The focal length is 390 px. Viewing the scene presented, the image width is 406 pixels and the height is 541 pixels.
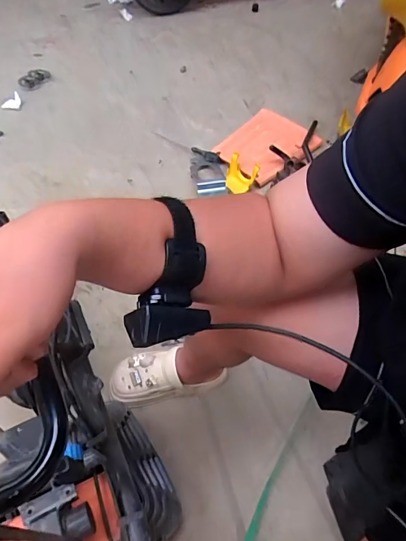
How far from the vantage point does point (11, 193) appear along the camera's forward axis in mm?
1239

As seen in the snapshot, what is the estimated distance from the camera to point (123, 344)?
0.99 m

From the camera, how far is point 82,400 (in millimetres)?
486

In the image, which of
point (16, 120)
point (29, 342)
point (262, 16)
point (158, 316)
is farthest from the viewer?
point (262, 16)

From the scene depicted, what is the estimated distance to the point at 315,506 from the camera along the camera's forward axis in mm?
763

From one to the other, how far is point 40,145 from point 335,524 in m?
1.35

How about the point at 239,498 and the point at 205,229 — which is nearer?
the point at 205,229

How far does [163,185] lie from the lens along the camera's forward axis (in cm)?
131.1

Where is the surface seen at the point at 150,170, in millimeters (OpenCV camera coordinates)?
(-181, -344, 1358)

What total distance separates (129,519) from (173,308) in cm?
38.8

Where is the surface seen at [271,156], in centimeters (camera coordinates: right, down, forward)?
(23.1, -38.6, 134.2)

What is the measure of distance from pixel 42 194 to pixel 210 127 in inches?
26.41

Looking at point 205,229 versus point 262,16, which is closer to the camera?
point 205,229

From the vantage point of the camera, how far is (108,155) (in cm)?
131.3

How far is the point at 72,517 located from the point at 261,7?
242.4cm

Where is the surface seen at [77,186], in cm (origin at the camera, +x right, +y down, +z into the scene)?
(-40.4, -27.1, 126.7)

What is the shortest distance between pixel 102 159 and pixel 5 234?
3.834 feet

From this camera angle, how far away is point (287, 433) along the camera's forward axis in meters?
0.84

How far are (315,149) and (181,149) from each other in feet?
1.58

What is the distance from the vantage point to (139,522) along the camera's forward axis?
0.53m

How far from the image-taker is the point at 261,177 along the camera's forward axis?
1284mm

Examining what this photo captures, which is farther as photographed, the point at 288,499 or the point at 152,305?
the point at 288,499

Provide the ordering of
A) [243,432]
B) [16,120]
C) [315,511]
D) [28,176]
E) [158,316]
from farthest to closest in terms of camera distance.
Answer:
[16,120]
[28,176]
[243,432]
[315,511]
[158,316]
